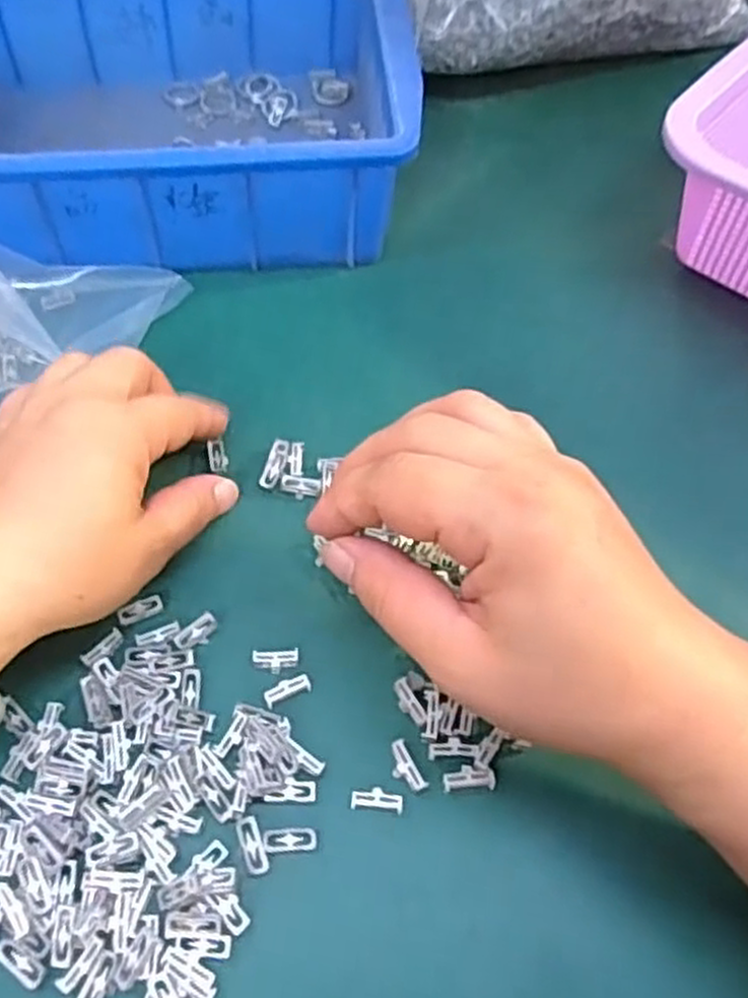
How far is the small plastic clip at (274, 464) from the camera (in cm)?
32.6
